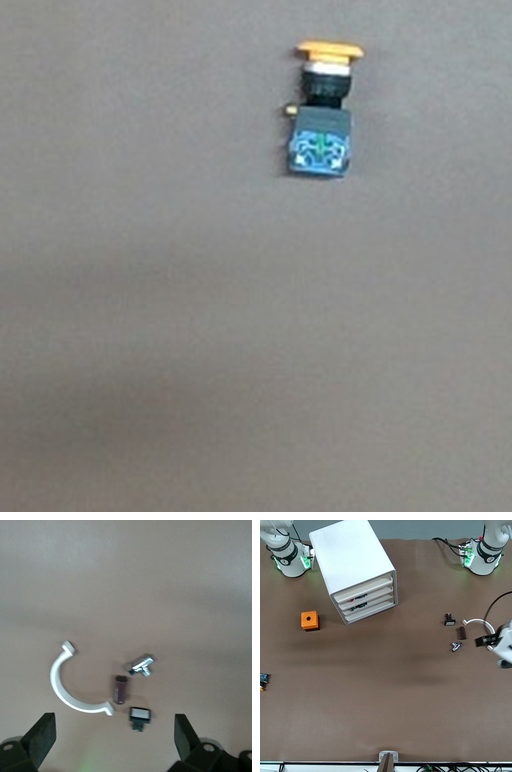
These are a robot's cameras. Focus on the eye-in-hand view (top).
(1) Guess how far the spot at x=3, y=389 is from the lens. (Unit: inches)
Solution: 23.9in
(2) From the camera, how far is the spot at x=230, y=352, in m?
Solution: 0.603m
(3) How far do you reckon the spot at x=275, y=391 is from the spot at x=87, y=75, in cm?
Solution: 22.8cm
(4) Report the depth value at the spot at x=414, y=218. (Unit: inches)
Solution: 23.3in
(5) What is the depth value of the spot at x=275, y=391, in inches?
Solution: 23.9in
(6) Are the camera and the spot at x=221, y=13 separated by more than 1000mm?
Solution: no
